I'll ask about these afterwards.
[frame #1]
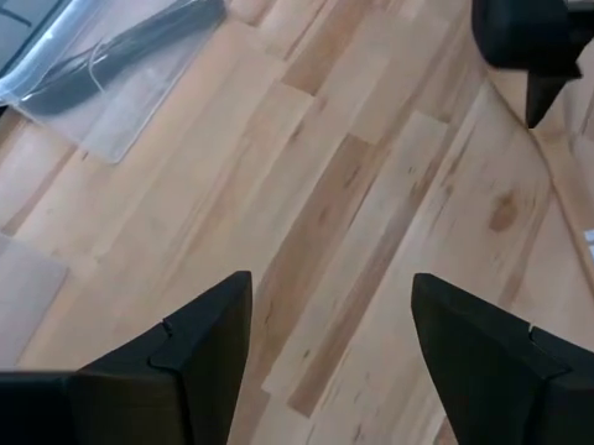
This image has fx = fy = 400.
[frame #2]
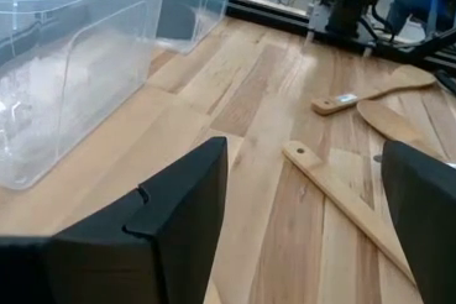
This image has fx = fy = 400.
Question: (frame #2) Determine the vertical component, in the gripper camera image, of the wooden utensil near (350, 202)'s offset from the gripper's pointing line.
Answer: Down by 6.3 inches

